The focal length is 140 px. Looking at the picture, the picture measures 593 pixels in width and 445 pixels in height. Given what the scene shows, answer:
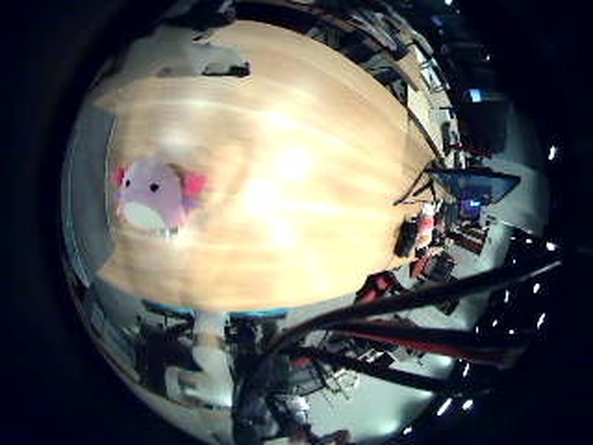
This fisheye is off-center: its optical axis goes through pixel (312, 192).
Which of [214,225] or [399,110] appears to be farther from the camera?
[399,110]

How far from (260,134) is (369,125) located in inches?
11.47

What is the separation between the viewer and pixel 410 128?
479mm

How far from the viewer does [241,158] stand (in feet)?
0.764

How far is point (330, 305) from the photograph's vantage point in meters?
1.592

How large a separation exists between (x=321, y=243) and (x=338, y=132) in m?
0.280

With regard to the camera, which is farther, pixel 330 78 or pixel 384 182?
pixel 384 182

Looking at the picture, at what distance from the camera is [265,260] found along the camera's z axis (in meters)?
0.301

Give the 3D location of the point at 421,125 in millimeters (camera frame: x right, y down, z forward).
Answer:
(581, -404, 522)

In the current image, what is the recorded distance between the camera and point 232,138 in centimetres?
21.6

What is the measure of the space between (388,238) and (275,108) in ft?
2.067

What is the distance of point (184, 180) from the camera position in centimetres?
19.0

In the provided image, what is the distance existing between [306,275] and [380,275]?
100.8 cm

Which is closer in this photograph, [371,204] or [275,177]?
[275,177]

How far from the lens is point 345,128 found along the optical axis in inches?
12.02

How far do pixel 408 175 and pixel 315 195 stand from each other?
1.628 feet

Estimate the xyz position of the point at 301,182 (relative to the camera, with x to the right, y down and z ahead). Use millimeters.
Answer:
(-16, -45, 293)

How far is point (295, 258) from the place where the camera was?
333 mm

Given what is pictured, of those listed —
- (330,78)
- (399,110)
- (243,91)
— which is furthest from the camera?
(399,110)

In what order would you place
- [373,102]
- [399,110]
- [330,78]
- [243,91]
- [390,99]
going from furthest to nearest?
1. [399,110]
2. [390,99]
3. [373,102]
4. [330,78]
5. [243,91]

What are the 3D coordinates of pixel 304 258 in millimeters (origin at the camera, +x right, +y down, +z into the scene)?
(-10, 142, 346)

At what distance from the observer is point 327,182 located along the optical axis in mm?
319

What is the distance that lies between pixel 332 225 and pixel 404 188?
16.68 inches
